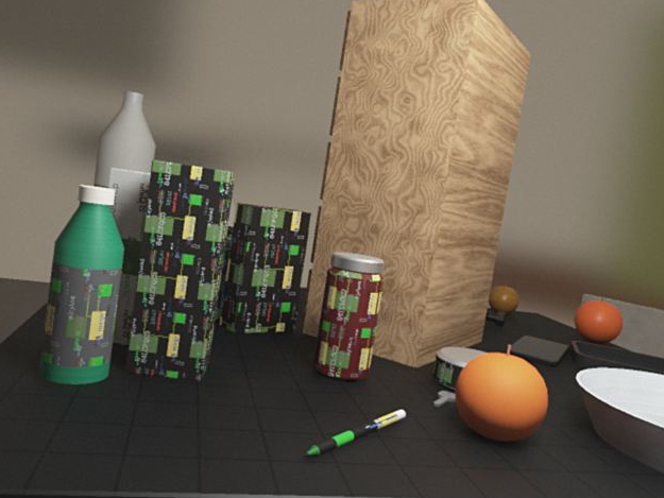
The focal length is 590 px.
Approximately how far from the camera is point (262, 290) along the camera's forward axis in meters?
0.78

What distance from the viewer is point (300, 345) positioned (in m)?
0.75

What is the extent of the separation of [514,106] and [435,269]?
320 millimetres

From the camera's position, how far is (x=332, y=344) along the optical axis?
2.052 feet

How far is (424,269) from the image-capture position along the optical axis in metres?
0.72

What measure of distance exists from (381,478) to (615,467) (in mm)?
226

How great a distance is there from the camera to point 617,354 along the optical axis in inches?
37.77

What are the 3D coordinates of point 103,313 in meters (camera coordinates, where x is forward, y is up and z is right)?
(0.519, -0.057, -0.201)

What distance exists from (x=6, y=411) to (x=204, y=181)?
0.806ft

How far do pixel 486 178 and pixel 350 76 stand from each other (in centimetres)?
23.7

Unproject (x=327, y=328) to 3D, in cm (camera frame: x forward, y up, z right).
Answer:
(62.9, -8.5, -0.4)

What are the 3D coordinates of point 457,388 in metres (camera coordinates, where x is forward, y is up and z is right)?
(0.536, -0.126, 0.114)

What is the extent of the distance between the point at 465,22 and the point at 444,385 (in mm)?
426

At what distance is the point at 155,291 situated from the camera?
554 millimetres

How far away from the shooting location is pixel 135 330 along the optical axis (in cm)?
55.6

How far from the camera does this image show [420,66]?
28.67 inches

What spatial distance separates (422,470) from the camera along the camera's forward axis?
447 millimetres
